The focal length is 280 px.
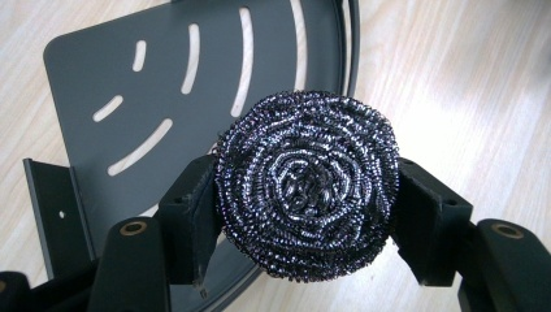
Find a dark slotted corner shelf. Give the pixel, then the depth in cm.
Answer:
[163,78], 20.8 cm

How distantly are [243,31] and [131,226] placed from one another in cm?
18.4

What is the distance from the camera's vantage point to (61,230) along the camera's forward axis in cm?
16.7

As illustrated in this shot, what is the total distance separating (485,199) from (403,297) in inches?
3.56

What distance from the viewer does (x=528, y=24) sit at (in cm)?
22.1

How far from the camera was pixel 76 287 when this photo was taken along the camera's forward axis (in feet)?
0.205

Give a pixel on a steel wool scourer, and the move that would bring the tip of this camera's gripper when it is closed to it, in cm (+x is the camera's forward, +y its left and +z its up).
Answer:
(306, 185), offset (-3.3, 0.1, -0.1)

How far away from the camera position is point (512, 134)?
8.12 inches

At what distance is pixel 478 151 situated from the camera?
204mm

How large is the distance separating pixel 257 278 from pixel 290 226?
12.3 cm

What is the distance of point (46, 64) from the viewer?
20.8cm

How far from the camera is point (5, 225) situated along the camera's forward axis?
0.620 feet

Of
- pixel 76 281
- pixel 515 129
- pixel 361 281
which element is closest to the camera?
pixel 76 281

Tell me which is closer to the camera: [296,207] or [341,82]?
[296,207]

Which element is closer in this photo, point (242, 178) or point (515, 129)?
point (242, 178)

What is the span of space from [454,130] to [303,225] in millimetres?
181

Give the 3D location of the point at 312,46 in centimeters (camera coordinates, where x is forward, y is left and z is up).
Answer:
(21.3, -2.8, 8.3)

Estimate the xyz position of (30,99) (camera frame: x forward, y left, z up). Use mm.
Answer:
(203, 178, 41)

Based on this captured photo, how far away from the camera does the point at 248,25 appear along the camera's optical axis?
21.5 cm
